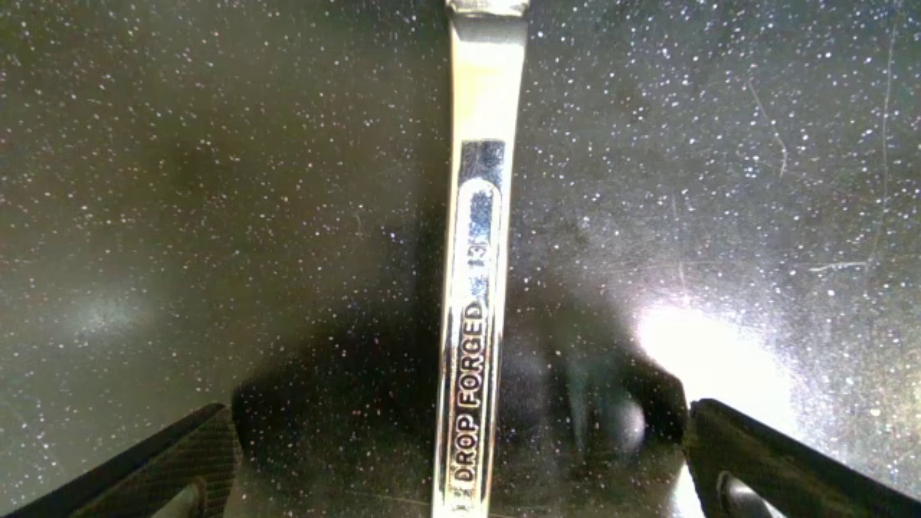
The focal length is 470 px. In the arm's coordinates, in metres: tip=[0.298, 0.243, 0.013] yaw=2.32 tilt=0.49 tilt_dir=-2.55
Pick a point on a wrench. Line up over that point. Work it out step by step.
Wrench: at (475, 289)
Where the gripper would land: (451, 430)
Offset right in the picture ≈ 0.004 m
Offset up in the picture ≈ 0.029 m
Picture right, in the arm's axes = (cos(yaw), sin(yaw)) = (cos(2.32), sin(2.32)) = (-0.681, 0.732)
Picture up, in the arm's axes = (-sin(yaw), cos(yaw)) = (-0.732, -0.681)
Move = offset right · picture right + offset up · picture up = 0.004 · (-0.681, 0.732) + 0.029 · (-0.732, -0.681) = (-0.024, -0.017) m
Goal = tip + move = (0.298, 0.243) + (-0.024, -0.017) = (0.274, 0.226) m
Distance to move = √((-0.024)² + (-0.017)²) = 0.029 m
Already lined up (within 0.02 m)? 0.029 ≥ 0.02, so no
